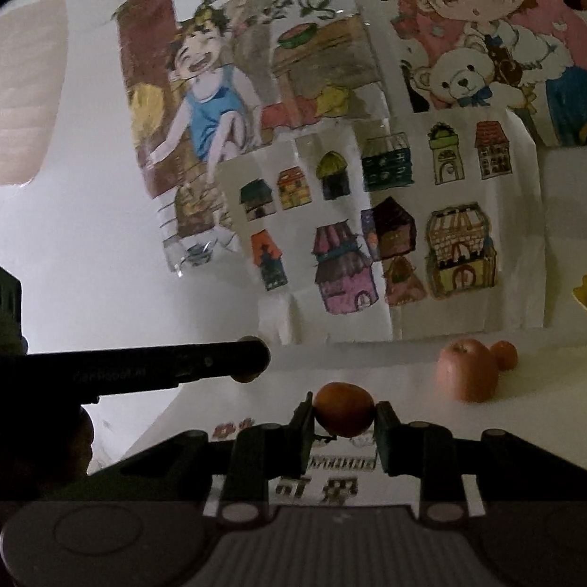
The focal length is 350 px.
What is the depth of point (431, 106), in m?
0.303
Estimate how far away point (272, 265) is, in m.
0.449
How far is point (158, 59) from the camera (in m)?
0.341
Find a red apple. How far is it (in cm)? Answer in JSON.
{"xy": [466, 366], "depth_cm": 32.6}
